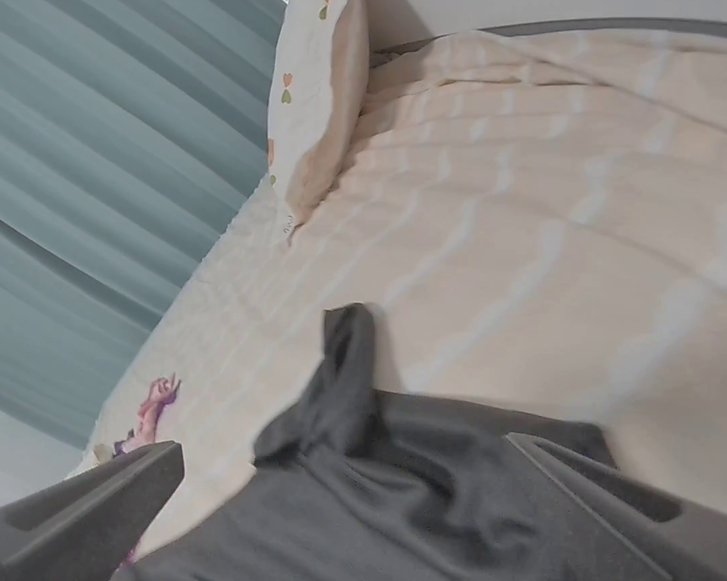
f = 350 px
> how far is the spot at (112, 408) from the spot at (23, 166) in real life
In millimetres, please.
Best guess: 1161 millimetres.
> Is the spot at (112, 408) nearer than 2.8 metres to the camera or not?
Yes.
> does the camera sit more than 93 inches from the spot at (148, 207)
No.
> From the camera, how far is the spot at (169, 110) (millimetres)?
I'd estimate 1173 millimetres.
